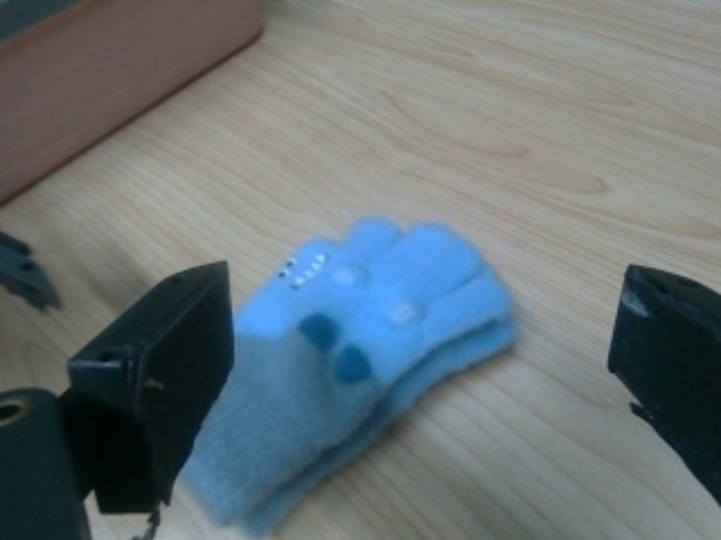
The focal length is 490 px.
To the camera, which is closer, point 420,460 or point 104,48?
point 420,460

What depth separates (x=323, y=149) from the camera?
0.884 feet

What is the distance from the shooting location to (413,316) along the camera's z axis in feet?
0.56

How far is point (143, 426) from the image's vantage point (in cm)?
6.5

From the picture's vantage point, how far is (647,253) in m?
0.20

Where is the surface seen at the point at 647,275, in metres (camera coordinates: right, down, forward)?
(0.049, 0.001, 0.082)

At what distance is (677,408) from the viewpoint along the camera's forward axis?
7.5cm

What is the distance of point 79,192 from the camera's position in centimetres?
28.4

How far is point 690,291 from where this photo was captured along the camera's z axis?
7.7 centimetres

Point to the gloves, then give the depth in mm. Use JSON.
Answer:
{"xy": [370, 338], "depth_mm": 169}

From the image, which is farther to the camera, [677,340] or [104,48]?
[104,48]

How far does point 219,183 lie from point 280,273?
0.300ft

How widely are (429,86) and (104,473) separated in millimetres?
270

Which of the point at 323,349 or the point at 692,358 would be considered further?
the point at 323,349

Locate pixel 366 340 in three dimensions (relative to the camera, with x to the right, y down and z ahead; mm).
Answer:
(2, 24, 169)

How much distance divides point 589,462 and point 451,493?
4.6cm

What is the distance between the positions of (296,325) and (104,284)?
117mm

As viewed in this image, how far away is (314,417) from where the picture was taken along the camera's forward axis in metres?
0.16
